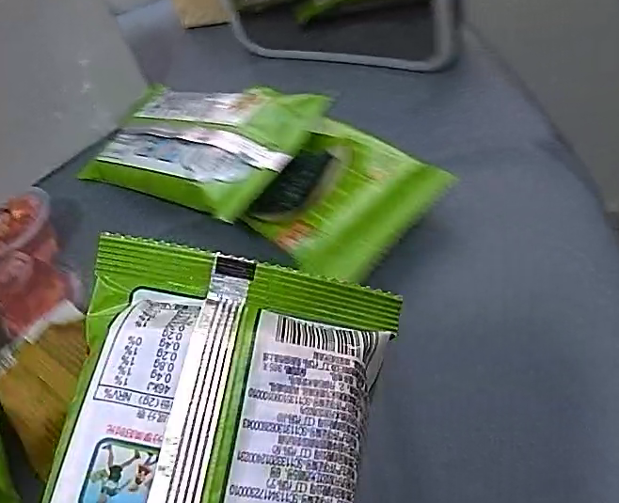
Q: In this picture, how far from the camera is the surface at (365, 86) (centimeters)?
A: 33
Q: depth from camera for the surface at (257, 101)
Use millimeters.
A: 281
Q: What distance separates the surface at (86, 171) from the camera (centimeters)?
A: 32
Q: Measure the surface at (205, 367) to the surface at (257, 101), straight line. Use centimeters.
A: 19
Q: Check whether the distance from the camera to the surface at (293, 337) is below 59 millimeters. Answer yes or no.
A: no
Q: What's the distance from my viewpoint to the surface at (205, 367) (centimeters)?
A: 12
